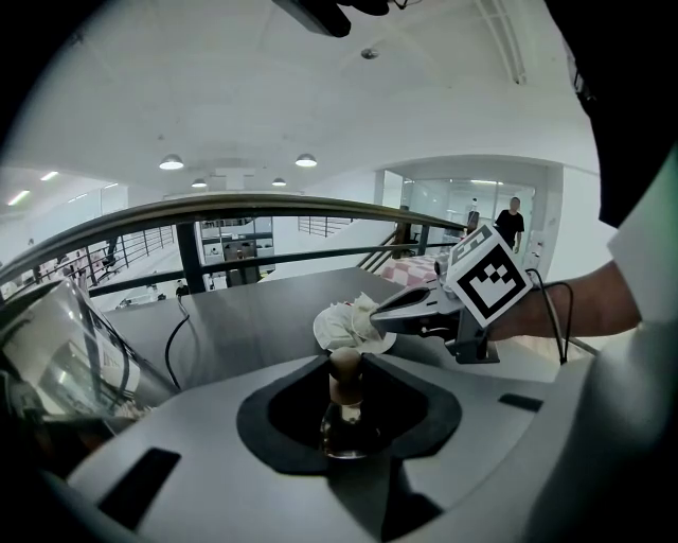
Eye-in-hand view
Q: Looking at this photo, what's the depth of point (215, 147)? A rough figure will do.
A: 325 cm
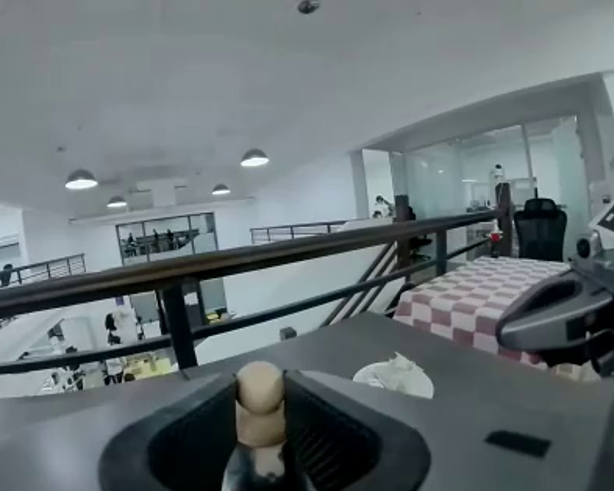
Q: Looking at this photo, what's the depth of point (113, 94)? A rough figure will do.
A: 245 cm
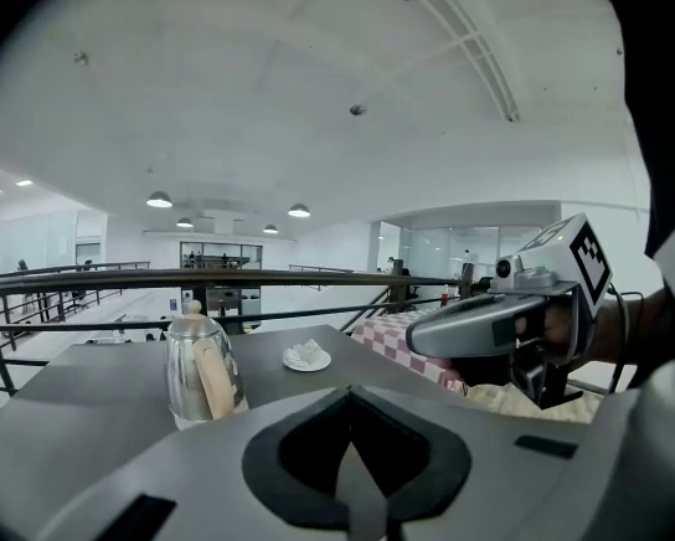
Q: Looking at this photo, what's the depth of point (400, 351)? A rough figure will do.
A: 88 cm
